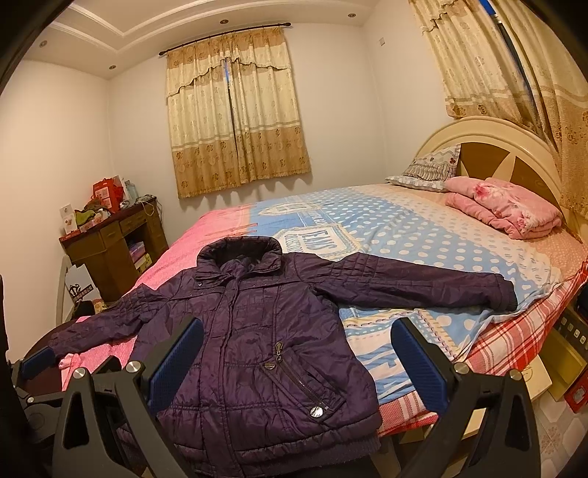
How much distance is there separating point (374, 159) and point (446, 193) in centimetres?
131.1

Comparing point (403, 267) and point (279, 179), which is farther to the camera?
point (279, 179)

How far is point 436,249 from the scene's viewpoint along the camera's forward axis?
554mm

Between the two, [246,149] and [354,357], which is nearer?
[354,357]

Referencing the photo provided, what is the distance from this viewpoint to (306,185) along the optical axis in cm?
230.6

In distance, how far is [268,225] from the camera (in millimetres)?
981

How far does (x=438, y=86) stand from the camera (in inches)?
42.14

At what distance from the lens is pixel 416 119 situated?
4.905ft

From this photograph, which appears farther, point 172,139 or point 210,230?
point 172,139

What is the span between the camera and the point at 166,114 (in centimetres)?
179.2

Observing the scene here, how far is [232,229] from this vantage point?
1019 millimetres

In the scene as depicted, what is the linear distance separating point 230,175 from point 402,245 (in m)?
1.950

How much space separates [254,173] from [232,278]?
6.078ft

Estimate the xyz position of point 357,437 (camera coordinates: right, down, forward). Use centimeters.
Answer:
(7.3, 21.8, 19.0)

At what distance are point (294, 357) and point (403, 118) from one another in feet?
7.287

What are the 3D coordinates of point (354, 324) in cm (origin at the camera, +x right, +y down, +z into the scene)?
(10.3, 12.7, 36.9)

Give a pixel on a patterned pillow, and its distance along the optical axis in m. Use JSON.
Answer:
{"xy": [430, 169], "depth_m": 1.320}

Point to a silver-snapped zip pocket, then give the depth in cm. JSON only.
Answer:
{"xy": [301, 386], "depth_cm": 26.1}

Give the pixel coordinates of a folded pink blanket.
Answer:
(511, 209)

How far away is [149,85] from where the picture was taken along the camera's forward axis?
1597 millimetres
